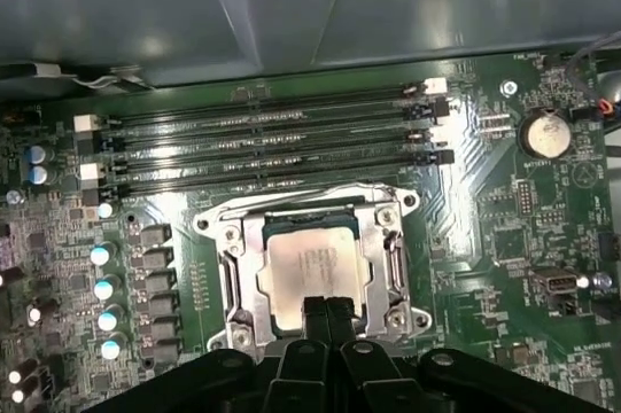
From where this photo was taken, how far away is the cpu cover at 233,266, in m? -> 0.201
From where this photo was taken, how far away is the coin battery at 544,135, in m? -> 0.205
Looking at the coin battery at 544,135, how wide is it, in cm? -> 2.3
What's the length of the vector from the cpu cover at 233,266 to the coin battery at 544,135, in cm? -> 15.2
